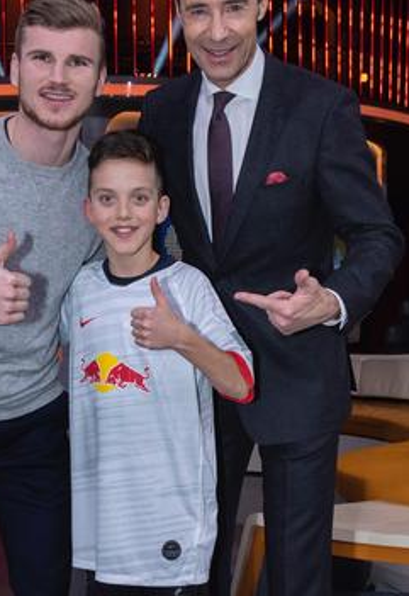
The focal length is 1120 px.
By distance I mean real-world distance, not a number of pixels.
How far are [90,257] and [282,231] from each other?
1.17 feet

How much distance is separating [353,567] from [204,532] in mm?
1877

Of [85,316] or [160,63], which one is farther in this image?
[160,63]

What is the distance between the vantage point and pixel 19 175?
1961 mm

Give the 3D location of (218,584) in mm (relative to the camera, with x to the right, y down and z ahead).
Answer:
(28, 570, 2194)

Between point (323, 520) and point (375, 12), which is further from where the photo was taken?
point (375, 12)

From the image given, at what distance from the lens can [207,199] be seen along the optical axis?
2.12 m

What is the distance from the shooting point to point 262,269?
2.07m

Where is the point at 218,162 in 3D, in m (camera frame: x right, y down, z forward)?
(0.02, -0.25, 2.09)

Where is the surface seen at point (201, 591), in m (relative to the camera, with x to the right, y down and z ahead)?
(-0.01, 0.52, 1.94)

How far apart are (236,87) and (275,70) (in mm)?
81

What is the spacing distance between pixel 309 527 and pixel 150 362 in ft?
1.49

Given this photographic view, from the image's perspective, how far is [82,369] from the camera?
6.48 ft

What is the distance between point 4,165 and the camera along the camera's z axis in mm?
1952

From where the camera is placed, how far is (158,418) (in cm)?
194

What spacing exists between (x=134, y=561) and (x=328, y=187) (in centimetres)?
74

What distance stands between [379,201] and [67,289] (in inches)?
22.9

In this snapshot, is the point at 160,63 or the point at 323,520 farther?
the point at 160,63

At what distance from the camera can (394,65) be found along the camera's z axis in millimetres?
10678

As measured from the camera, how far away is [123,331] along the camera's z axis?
1.94 m

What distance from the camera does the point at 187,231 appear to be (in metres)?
2.15
